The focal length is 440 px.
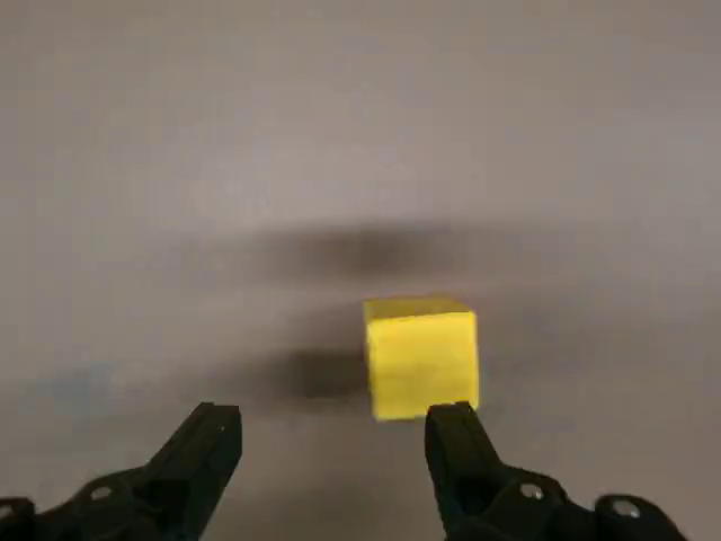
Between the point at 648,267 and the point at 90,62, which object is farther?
the point at 648,267

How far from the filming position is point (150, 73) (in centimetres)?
22.7

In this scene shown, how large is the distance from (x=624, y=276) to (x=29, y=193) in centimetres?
33.5

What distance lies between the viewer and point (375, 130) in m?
0.236

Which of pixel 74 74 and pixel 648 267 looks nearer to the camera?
pixel 74 74

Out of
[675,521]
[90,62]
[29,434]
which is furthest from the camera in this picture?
[675,521]

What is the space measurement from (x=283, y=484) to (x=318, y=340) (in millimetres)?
90

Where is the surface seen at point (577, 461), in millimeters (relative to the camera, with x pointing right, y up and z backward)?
(131, -114, -265)

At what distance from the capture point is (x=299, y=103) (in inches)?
9.15

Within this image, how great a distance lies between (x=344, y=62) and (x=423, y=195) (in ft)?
0.270

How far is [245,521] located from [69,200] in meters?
0.209

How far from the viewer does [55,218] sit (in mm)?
233

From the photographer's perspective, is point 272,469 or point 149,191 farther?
point 272,469

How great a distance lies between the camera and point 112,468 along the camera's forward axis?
25.1cm

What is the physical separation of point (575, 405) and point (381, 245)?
0.499 feet

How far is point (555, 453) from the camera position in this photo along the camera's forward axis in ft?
0.866

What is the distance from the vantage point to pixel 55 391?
0.244 metres

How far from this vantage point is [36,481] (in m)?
0.250

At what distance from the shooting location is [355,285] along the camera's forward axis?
246mm

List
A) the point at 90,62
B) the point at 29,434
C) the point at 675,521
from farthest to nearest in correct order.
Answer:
the point at 675,521, the point at 29,434, the point at 90,62

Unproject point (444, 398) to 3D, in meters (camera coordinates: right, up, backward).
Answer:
(0.038, -0.058, -0.203)

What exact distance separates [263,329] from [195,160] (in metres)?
0.099

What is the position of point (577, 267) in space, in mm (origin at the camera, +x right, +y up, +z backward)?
(123, 4, -251)
